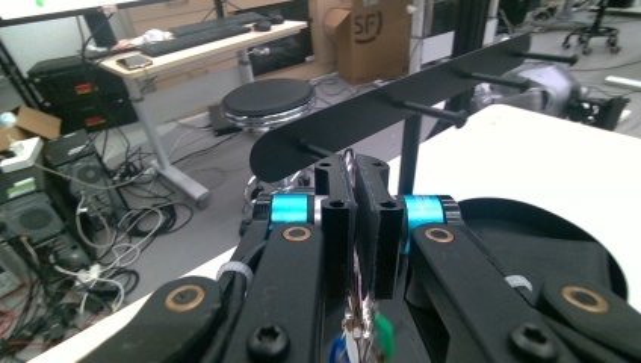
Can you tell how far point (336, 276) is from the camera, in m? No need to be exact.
0.09 m
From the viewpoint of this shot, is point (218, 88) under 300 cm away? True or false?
True
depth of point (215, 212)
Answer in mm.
1439 mm
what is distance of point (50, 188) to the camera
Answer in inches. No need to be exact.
44 in
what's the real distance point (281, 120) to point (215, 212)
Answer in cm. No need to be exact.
65 cm
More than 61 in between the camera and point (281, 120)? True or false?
False
